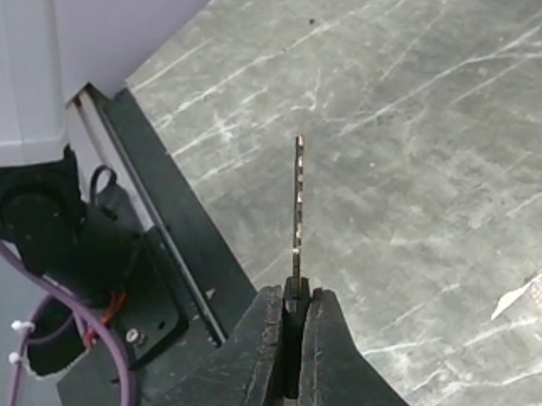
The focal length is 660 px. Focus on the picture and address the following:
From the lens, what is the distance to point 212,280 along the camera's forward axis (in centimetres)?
48.9

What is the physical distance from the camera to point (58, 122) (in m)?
0.429

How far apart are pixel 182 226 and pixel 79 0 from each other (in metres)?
0.311

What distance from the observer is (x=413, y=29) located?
0.513 metres

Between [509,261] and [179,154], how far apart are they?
33.2cm

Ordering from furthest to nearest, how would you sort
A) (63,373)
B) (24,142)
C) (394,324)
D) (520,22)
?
(63,373), (520,22), (24,142), (394,324)

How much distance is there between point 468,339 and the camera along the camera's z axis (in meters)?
0.348

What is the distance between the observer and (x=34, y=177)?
437mm

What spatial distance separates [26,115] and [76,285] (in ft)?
0.466

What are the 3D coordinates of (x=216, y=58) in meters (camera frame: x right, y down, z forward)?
(-0.052, -0.141, 0.654)

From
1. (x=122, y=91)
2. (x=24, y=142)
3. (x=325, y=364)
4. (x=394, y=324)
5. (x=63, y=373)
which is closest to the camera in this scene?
(x=325, y=364)

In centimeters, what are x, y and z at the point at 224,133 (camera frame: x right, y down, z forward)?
(-3.9, -5.9, 57.8)

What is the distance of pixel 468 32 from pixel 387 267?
19.3 cm

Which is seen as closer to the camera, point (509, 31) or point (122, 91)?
point (509, 31)

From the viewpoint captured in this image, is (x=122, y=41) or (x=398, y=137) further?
(x=122, y=41)

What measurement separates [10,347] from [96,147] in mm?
216

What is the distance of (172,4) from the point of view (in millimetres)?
747

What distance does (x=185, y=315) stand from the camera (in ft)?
1.568

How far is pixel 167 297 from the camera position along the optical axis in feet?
1.605

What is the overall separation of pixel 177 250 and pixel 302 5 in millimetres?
258

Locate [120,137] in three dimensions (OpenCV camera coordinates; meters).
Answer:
(-0.150, -0.066, 0.679)

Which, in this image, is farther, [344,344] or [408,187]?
[408,187]

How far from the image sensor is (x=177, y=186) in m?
0.579
